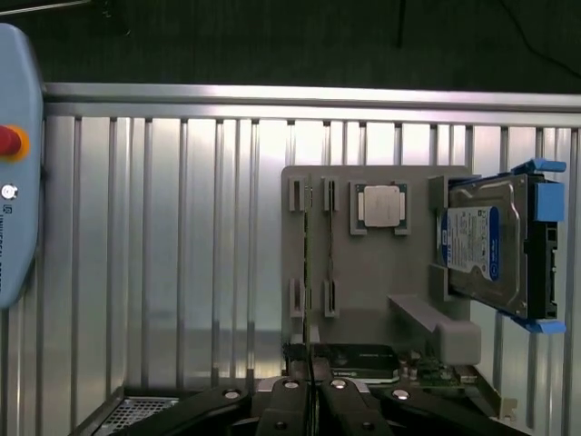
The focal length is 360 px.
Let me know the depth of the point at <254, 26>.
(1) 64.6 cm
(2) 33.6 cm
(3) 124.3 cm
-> 3
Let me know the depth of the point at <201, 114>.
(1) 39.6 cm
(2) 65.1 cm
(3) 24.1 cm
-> 1
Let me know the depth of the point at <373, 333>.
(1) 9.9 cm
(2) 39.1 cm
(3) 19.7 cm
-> 2
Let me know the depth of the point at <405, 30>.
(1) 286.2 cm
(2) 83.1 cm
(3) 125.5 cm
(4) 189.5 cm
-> 3
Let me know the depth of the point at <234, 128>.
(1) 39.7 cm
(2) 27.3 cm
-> 1
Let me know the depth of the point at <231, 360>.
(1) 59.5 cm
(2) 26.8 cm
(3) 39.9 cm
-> 3
